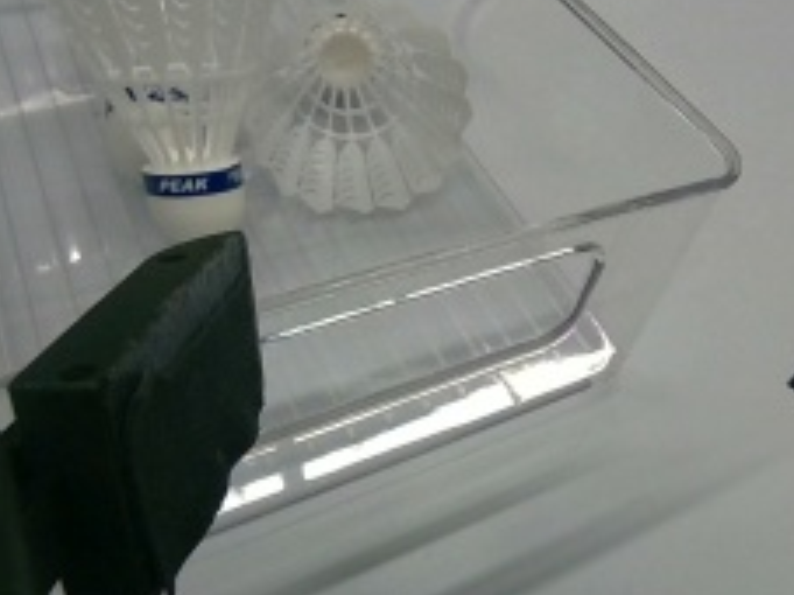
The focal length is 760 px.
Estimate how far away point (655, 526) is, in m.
0.191
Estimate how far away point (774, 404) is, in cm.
22.3
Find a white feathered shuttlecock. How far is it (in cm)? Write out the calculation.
Location: (358, 117)
Edge pixels: (283, 60), (443, 167)
Size in pixels = sqrt((443 - 283)^2 + (167 - 60)^2) = 192 px
Actual size ≈ 6.3 cm
Depth = focal length * actual size / size in pixels = 760 * 6.3 / 192 = 24.9 cm
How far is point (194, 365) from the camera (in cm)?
8.3
